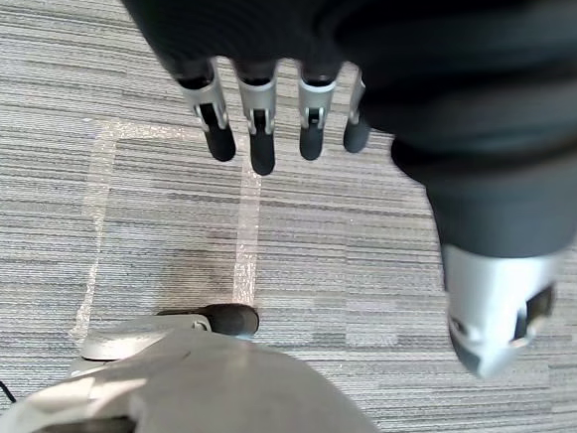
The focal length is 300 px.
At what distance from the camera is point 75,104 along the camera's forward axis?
1.860 ft

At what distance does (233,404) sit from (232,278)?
46.1 centimetres

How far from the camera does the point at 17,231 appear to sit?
51.4cm

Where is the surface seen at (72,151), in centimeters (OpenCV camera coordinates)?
(-38.8, -11.7, 55.1)

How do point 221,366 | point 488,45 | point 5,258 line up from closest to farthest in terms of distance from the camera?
point 488,45
point 221,366
point 5,258

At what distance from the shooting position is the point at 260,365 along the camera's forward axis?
0.147m

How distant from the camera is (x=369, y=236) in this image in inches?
24.20

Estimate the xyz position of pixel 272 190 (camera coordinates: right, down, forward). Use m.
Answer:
(-0.031, -0.053, 0.601)

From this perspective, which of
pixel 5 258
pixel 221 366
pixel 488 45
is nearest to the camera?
pixel 488 45

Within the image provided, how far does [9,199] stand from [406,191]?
0.746m

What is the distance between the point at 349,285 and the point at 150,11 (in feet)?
1.871

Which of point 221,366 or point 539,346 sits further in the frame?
point 539,346

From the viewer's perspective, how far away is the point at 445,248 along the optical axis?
0.273 ft

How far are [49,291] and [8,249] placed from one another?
0.098 meters

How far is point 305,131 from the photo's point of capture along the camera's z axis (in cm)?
15.9

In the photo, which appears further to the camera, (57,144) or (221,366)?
(57,144)

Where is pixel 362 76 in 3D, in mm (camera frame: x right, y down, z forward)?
(16, -30, 65)

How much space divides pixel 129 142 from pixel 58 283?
27.4cm

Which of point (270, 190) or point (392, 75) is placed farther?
point (270, 190)

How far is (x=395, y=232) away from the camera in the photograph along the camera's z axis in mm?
625

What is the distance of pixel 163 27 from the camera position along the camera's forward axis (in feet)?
0.238

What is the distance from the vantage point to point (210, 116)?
134 millimetres

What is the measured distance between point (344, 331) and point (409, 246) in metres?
0.222
